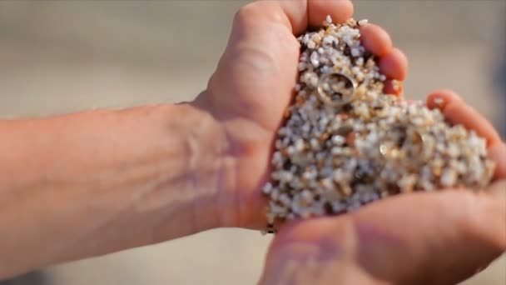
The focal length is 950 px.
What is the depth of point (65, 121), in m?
0.537
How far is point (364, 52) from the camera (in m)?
0.522
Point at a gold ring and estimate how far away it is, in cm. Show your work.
Position in the image: (339, 92)
Opposite edges: (317, 88), (354, 92)
Size in the image = √((354 - 317)² + (92 - 88)²) = 37 px
Real size ≈ 2.0 cm
Distance = focal length × real size / size in the image = 950 × 2.0 / 37 = 51.4 cm
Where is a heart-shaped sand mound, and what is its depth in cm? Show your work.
Position in the image: (359, 136)
Opposite edges: (286, 116), (493, 172)
Size in the image = √((493 - 286)² + (172 - 116)²) = 214 px
Real size ≈ 11.0 cm
Distance = focal length × real size / size in the image = 950 × 11.0 / 214 = 48.8 cm
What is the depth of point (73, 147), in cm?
52.7
